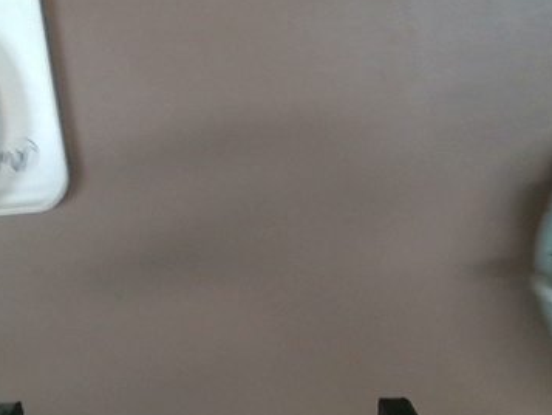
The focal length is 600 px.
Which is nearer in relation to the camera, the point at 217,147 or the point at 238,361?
the point at 217,147

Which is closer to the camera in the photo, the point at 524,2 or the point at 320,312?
the point at 524,2

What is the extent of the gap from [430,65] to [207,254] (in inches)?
9.31

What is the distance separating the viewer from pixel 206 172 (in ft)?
1.633

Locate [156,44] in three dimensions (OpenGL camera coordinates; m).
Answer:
(-0.097, 0.133, -0.478)

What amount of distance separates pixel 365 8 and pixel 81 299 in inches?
13.75

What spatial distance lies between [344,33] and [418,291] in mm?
217

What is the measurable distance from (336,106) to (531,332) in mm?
242

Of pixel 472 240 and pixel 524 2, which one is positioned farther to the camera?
pixel 472 240

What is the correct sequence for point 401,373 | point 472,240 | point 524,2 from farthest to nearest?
point 401,373
point 472,240
point 524,2

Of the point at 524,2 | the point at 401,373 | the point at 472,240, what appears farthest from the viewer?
the point at 401,373

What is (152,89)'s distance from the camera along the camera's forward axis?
0.487 metres

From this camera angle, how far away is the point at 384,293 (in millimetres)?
504

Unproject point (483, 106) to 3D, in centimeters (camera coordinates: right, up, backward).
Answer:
(15.7, 7.7, -46.2)

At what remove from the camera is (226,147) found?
49.1 centimetres

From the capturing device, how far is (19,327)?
550mm

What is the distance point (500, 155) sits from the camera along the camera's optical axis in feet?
1.537

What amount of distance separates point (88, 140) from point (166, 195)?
0.082 meters

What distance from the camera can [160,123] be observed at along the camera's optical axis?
493 mm

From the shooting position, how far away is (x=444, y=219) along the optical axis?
48.5 cm

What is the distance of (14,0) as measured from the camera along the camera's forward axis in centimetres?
47.8

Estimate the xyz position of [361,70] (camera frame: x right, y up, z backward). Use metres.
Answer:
(0.065, 0.106, -0.465)

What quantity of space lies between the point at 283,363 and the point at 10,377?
0.871ft
